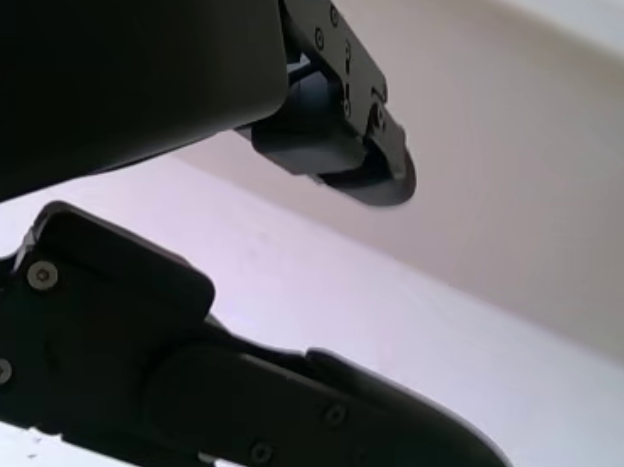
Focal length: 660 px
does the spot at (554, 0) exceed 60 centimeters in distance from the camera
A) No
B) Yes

A

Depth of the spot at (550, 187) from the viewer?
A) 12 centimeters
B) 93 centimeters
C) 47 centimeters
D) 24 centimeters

C

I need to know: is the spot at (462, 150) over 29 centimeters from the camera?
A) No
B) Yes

B

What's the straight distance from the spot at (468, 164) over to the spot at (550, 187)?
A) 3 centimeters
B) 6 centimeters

B

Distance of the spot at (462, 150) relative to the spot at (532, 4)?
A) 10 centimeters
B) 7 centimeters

A

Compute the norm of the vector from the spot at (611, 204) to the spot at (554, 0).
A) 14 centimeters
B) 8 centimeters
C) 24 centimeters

A

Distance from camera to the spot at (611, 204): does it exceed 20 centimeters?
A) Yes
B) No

A

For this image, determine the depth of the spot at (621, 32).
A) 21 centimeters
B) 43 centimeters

B

